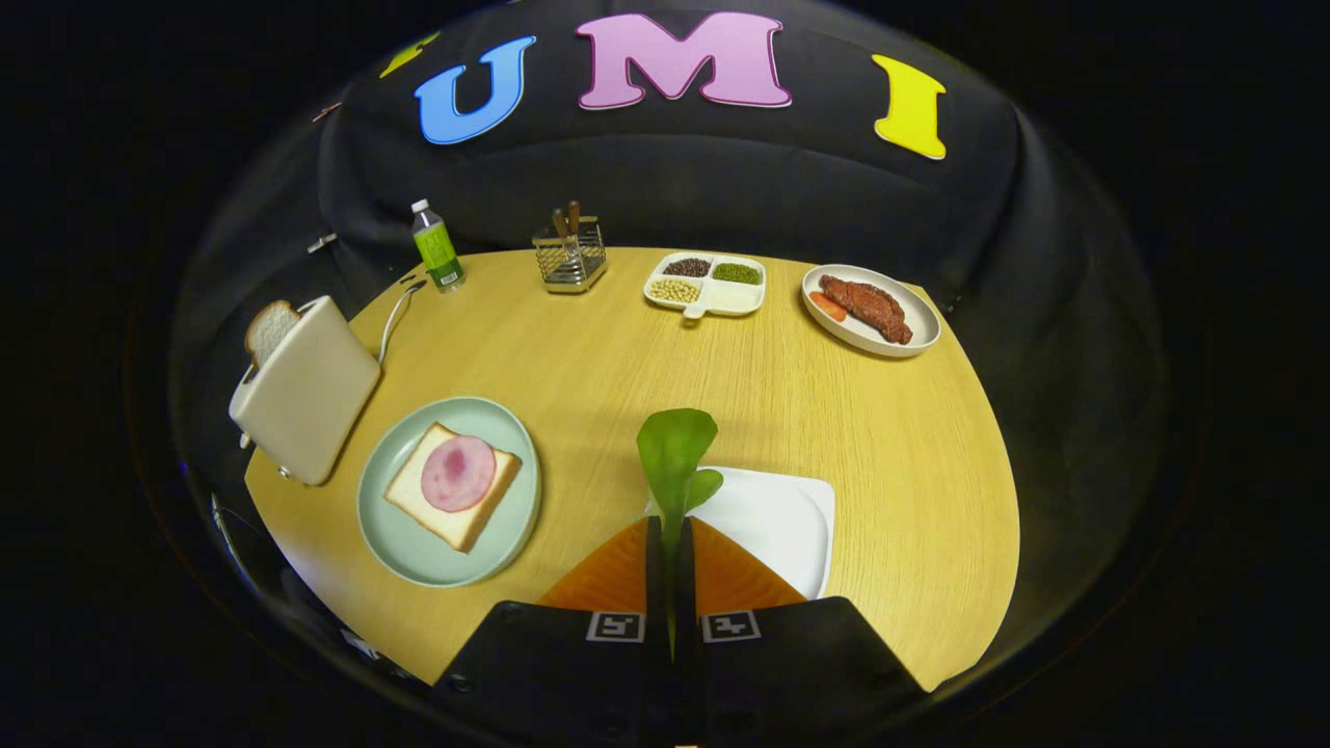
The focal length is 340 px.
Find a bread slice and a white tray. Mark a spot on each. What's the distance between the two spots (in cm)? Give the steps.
Bread slice: pixel (459, 526), depth ≈ 20.5 cm
White tray: pixel (727, 297), depth ≈ 42.7 cm
Offset across the image ≈ 35.0 cm
Depth offset = 42.7 - 20.5 = 22.2 cm
Total distance = √(offset across the image² + depth offset²) = √(35.0² + 22.2²) = 41.4 cm
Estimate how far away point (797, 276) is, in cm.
49.6
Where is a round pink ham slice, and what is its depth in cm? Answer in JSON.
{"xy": [459, 463], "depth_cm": 24.2}
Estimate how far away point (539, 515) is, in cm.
24.2
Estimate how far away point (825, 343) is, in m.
0.382
